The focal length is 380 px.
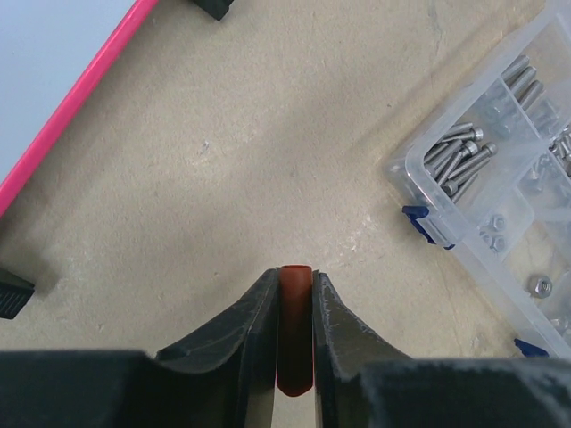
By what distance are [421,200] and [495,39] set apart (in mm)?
125

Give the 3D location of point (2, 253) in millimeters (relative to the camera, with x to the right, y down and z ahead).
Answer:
(-115, 16, 165)

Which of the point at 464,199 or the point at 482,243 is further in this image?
the point at 464,199

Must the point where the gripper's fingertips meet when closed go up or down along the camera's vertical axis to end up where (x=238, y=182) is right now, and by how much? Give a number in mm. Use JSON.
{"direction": "up", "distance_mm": 41}

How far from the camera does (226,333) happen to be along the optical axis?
89mm

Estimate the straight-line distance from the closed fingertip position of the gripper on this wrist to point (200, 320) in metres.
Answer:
0.064

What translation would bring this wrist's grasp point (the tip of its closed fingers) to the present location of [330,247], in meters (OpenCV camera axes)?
(0.020, -0.008, 0.054)

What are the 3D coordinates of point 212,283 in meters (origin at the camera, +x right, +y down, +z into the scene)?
(-0.034, 0.033, 0.187)

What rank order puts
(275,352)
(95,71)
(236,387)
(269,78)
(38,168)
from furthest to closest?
(269,78) → (38,168) → (95,71) → (275,352) → (236,387)

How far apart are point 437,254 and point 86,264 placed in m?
0.182

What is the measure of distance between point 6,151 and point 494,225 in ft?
0.783

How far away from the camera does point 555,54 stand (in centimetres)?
22.2

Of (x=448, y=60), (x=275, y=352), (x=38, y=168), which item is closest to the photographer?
(x=275, y=352)

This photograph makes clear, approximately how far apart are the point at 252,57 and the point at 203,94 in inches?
1.20

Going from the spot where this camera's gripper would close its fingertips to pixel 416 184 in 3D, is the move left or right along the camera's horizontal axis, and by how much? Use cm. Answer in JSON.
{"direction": "right", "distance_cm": 5.9}

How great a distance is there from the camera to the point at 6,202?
142 mm

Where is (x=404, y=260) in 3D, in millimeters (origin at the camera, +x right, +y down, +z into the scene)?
(68, 27, 213)

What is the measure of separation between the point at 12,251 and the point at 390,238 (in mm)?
177

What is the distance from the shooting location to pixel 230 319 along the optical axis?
0.321 ft

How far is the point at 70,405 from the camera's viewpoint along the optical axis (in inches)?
1.27

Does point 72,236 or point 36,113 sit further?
point 72,236

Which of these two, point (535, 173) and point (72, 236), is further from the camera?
point (535, 173)

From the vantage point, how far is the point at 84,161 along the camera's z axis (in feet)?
0.564

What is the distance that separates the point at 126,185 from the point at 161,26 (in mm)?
74

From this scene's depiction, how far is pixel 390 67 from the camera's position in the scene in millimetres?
209

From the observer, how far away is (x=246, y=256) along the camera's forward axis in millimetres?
191

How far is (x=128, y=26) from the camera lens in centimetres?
14.8
